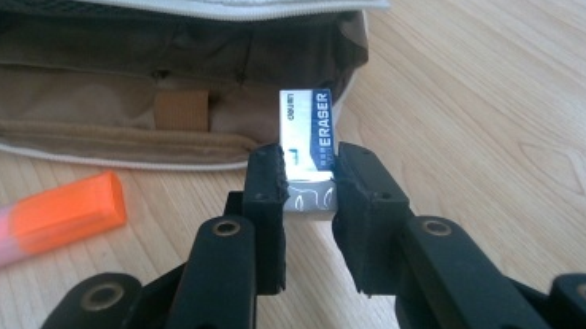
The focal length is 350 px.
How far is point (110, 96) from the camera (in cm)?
17.3
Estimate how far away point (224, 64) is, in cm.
17.7
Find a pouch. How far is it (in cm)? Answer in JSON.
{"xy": [121, 64], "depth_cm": 18.0}
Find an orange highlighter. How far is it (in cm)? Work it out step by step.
Position in the image: (77, 210)
Edge pixels: (20, 201), (38, 252)
Apparent size = √((38 - 20)² + (252 - 201)²) = 54 px
True size ≈ 2.2 cm
Depth = focal length × true size / apparent size = 350 × 2.2 / 54 = 14.3 cm
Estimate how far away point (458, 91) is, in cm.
17.5
